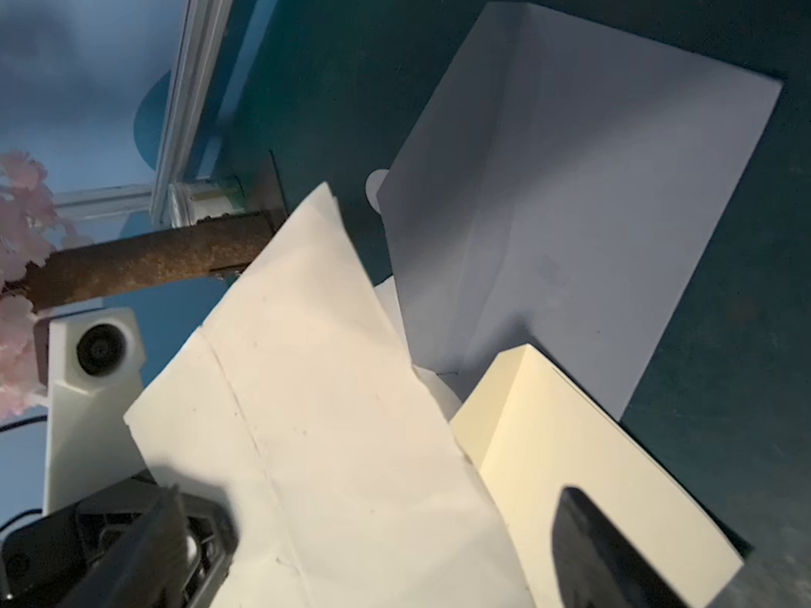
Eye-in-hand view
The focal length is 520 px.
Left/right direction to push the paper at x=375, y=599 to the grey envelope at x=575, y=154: right.
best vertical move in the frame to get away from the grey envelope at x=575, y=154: down
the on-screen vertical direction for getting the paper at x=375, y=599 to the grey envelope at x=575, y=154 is up
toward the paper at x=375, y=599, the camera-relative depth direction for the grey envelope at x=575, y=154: closer
